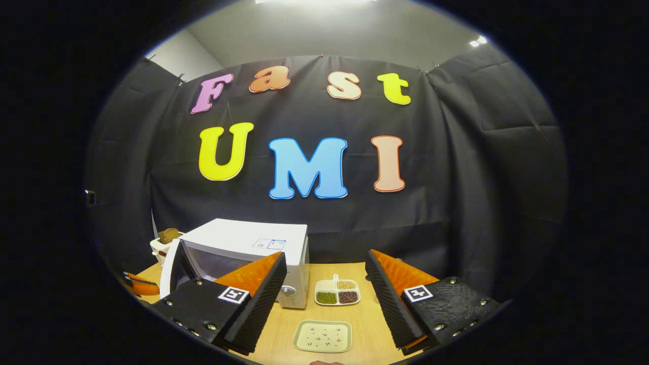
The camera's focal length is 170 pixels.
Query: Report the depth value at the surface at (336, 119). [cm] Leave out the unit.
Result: 67.7
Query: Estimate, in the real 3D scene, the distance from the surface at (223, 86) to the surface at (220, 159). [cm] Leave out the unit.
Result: 52.6
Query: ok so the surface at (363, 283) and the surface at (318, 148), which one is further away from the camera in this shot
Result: surface at (318, 148)
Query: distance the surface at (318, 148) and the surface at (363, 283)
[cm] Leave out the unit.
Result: 65.5
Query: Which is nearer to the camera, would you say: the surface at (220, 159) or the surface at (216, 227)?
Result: surface at (216, 227)
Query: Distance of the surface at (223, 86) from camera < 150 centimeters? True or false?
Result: True
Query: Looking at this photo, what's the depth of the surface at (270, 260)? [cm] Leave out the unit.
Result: 12.4
